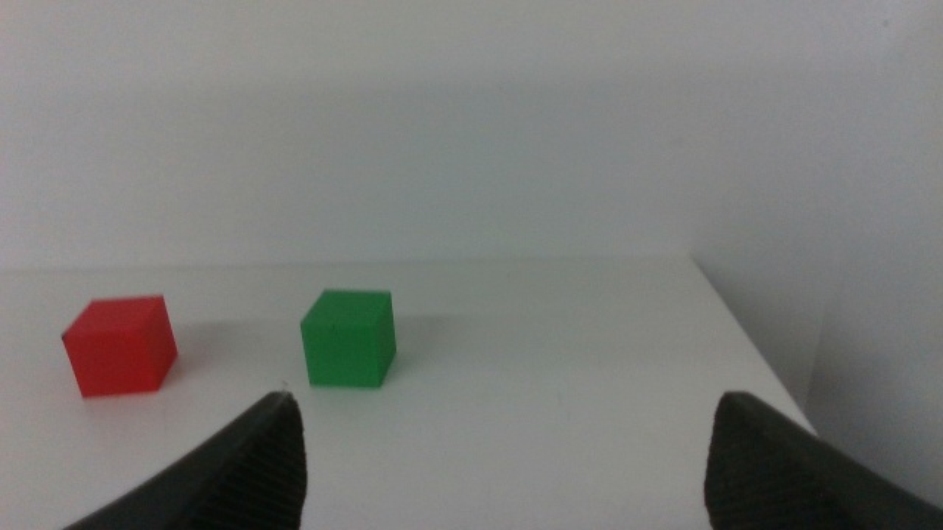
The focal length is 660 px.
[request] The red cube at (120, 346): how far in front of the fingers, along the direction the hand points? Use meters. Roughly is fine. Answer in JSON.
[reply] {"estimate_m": 0.30}
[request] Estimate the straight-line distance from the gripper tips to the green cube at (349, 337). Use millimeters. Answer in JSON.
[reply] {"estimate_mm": 338}
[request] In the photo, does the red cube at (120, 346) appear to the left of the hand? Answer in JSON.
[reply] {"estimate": true}
